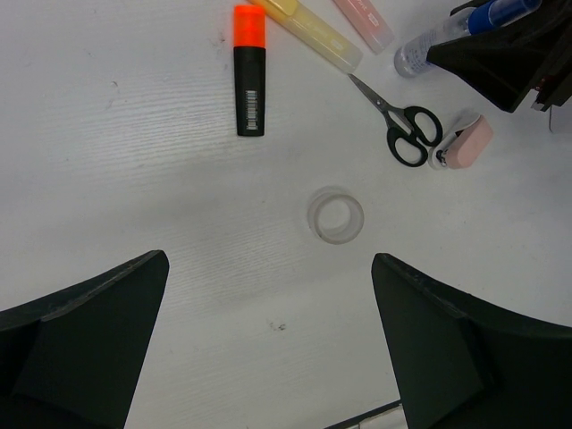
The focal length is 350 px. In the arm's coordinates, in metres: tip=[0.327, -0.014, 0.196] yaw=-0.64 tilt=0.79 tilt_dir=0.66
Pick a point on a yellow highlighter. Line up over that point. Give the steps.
Yellow highlighter: pixel (314, 32)
Spot straight below the gripper: (224, 213)
Offset right in the picture ~ 0.077 m
Offset up in the picture ~ 0.160 m
Picture right, in the arm's axes = (cos(yaw), sin(yaw)) = (cos(-0.64), sin(-0.64)) = (0.802, -0.597)
Picture up, in the arm's axes = (-sin(yaw), cos(yaw)) = (0.597, 0.802)
Move = offset right * picture right + offset up * picture up = 0.077 * (0.802, -0.597) + 0.160 * (0.597, 0.802) = (0.157, 0.082) m
New position = tip + move = (0.327, -0.014) + (0.157, 0.082) = (0.484, 0.068) m
Length of the move = sqrt(0.157**2 + 0.082**2) = 0.177 m
Lined up before moving (within 0.02 m)? 0.177 >= 0.02, so no
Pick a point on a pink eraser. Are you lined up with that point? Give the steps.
Pink eraser: pixel (465, 145)
Spot straight below the gripper: (224, 213)
Offset right in the picture ~ 0.221 m
Offset up in the picture ~ 0.065 m
Picture right, in the arm's axes = (cos(yaw), sin(yaw)) = (cos(-0.64), sin(-0.64)) = (0.802, -0.597)
Picture up, in the arm's axes = (-sin(yaw), cos(yaw)) = (0.597, 0.802)
Move = offset right * picture right + offset up * picture up = 0.221 * (0.802, -0.597) + 0.065 * (0.597, 0.802) = (0.216, -0.080) m
New position = tip + move = (0.327, -0.014) + (0.216, -0.080) = (0.543, -0.094) m
Length of the move = sqrt(0.216**2 + (-0.080)**2) = 0.230 m
Lined up (within 0.02 m)? 0.230 >= 0.02, so no
